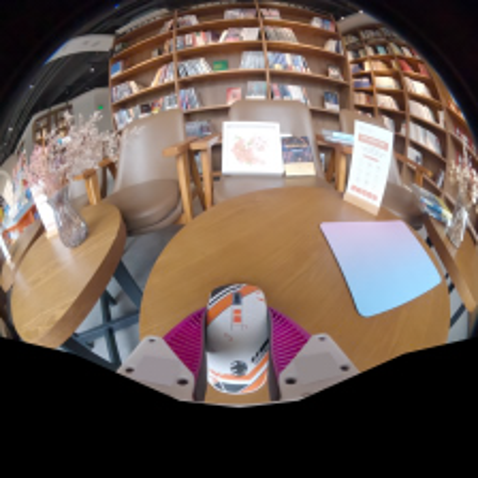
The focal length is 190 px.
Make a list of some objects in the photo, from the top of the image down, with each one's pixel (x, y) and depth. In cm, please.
dark book: [331, 101]; 134.6 cm
beige leather chair: [293, 116]; 80.2 cm
dark book: [297, 156]; 80.5 cm
white sign stand: [372, 158]; 31.8 cm
beige leather chair: [152, 190]; 78.7 cm
pink blue mouse pad: [383, 265]; 24.1 cm

